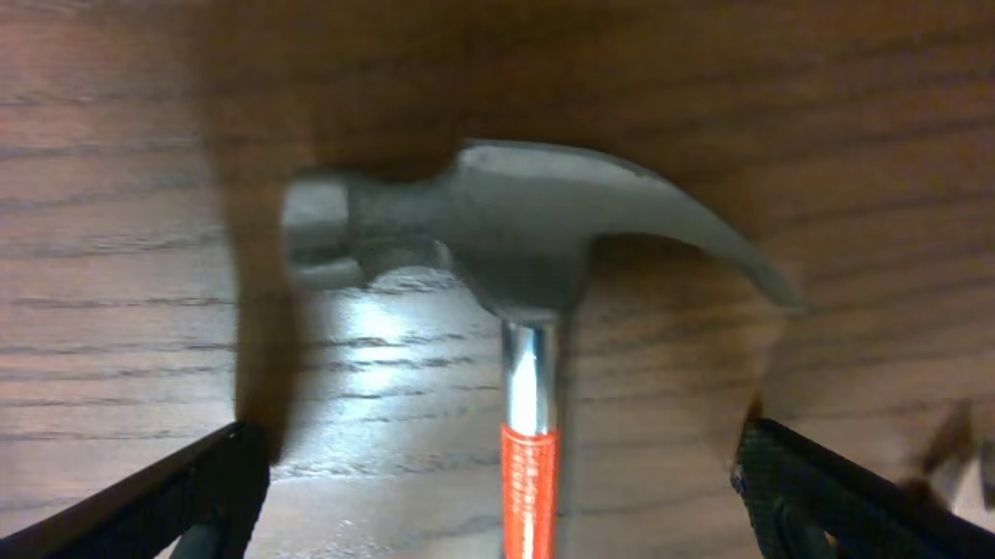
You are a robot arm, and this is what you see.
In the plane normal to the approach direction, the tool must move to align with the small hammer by 1 mm to the right and 52 mm up.
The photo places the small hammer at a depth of 61 mm.
